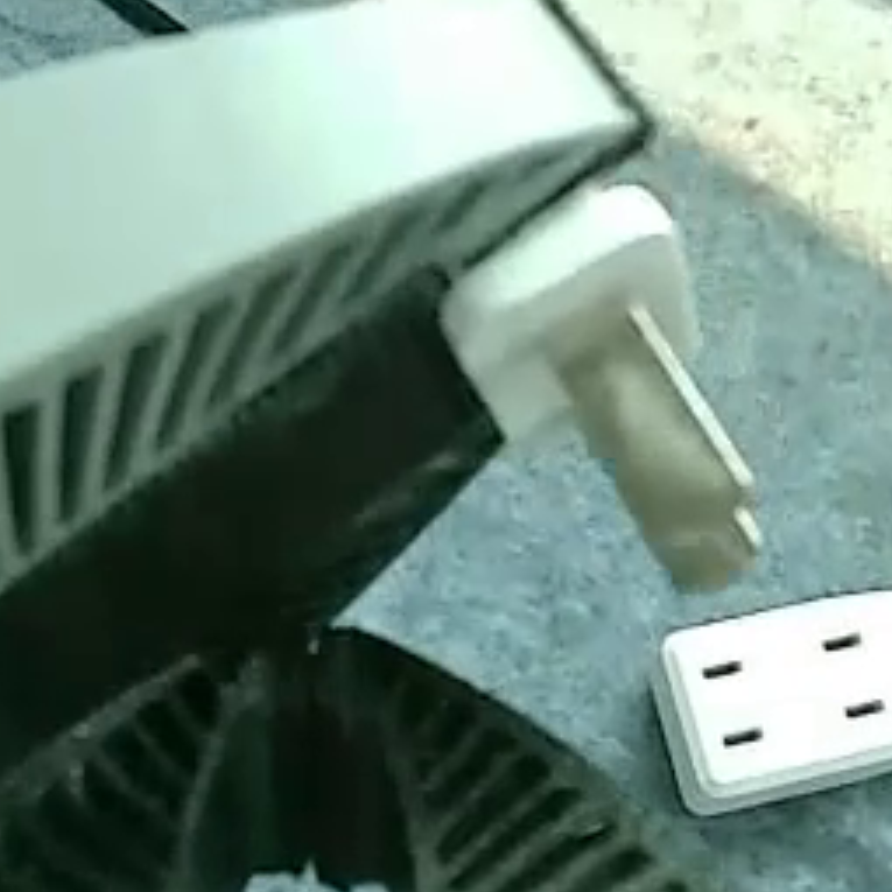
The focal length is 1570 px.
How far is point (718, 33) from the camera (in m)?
0.36
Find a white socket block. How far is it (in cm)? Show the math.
Pixel: (813, 701)
Opposite edges: (801, 602), (842, 783)
Size in the image = √((842 − 801)² + (783 − 602)²) = 186 px
Physical size ≈ 3.1 cm
Distance = focal length × physical size ÷ size in the image = 1570 × 3.1 ÷ 186 = 26.2 cm
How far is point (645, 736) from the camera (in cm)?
29.0
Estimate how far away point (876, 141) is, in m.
0.34
